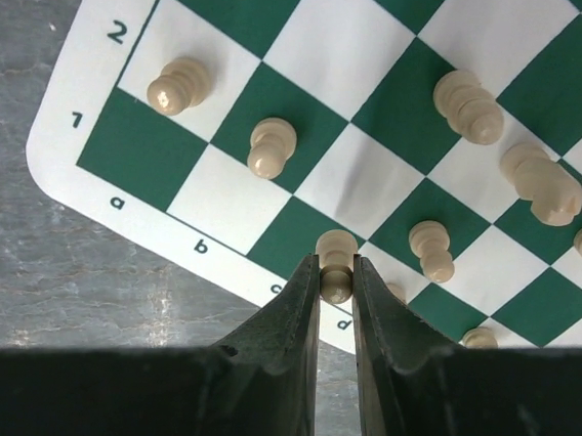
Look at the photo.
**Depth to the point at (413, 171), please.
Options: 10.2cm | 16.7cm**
16.7cm

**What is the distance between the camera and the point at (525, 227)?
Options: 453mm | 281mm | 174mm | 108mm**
174mm

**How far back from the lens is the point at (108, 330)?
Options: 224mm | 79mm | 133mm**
224mm

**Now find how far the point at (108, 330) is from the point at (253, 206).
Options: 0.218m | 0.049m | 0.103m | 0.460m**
0.103m

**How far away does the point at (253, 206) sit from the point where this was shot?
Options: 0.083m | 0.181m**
0.181m

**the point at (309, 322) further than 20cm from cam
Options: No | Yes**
No

